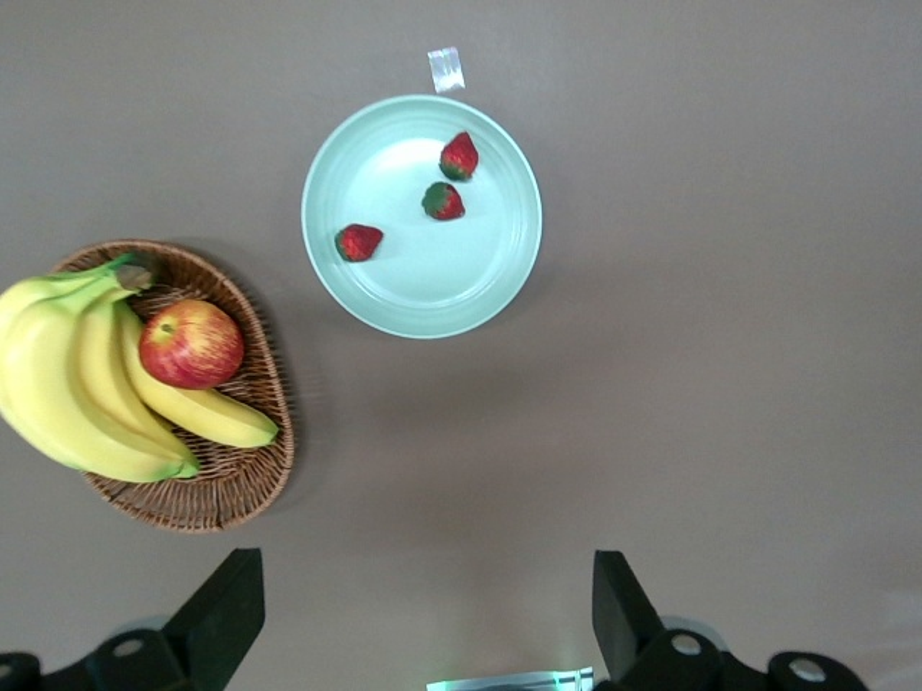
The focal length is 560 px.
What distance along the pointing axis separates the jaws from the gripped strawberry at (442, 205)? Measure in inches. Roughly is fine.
Approx. 12 inches
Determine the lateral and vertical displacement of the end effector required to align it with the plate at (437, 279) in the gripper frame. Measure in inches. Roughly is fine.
Left: 1 inch; up: 4 inches
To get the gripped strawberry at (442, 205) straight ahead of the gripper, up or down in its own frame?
Up
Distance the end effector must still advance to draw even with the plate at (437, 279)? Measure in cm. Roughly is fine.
Approx. 34 centimeters
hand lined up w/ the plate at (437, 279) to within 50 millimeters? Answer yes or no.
No
